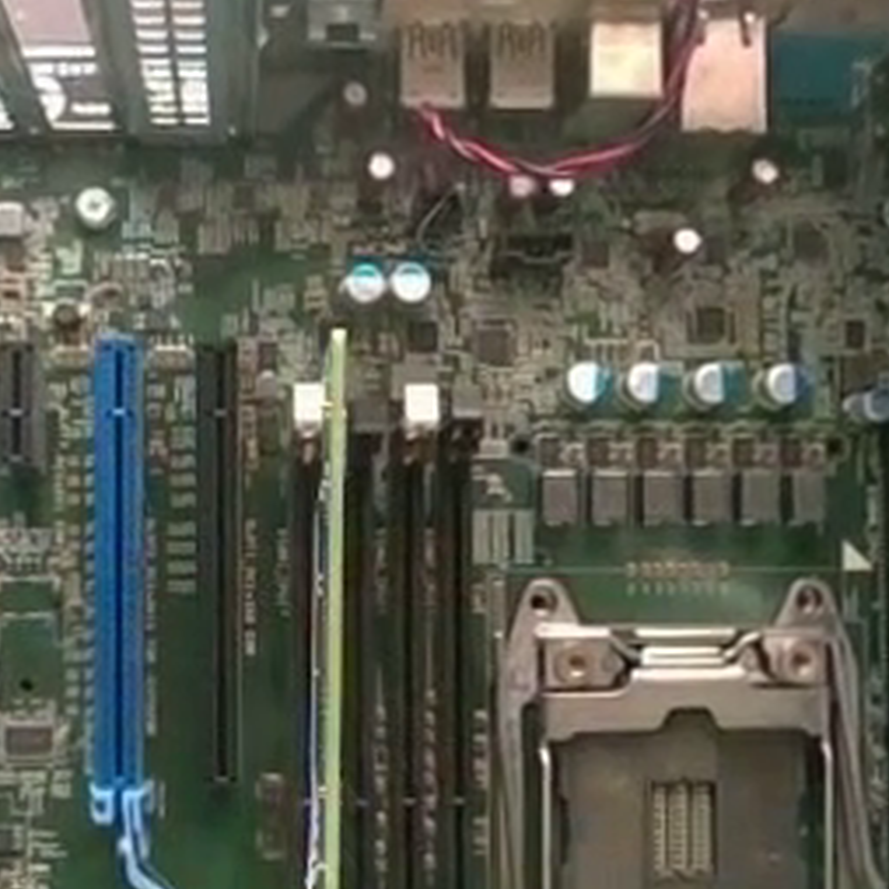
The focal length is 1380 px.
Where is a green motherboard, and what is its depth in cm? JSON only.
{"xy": [194, 218], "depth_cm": 28.8}
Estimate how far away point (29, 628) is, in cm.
28.5
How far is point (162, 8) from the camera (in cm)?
22.0
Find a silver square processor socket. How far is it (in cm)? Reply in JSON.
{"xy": [673, 824], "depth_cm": 28.4}
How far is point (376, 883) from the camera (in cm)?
28.2
